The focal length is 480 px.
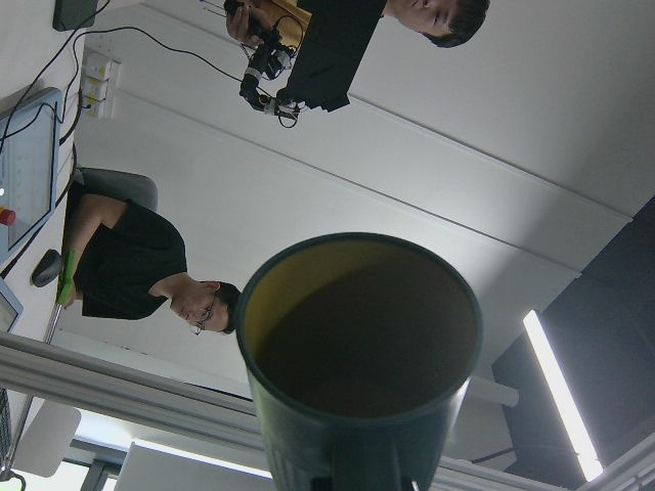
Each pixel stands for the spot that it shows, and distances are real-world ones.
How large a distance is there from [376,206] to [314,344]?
8.046ft

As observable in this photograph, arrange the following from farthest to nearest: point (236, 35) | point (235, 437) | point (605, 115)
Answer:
point (605, 115) → point (236, 35) → point (235, 437)

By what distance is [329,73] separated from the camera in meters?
0.949

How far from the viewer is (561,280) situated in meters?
2.912

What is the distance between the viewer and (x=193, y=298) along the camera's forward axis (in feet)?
5.747

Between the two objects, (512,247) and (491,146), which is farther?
(512,247)

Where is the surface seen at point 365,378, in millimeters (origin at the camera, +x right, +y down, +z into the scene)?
(16, 57, 208)

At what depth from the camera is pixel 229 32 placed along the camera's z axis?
1.186m

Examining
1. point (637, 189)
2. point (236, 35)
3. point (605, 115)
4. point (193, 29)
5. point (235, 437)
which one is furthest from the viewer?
point (637, 189)

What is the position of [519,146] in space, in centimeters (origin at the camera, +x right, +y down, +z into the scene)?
(96.8, -51.4, 240.8)

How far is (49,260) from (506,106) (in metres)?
2.030

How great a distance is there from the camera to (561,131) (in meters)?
2.358

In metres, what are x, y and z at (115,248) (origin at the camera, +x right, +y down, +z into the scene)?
(-0.725, -0.001, 1.622)

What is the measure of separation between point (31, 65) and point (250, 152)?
64.26 inches

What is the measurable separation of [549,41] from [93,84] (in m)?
2.075

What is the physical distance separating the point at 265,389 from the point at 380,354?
79 millimetres

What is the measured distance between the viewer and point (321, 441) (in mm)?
124

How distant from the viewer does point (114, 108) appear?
2320 millimetres

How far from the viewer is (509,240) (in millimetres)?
2744

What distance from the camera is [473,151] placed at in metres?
2.424

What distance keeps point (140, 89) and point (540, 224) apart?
2.219 meters

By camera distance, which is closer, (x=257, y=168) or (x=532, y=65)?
(x=532, y=65)

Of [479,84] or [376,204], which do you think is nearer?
[479,84]
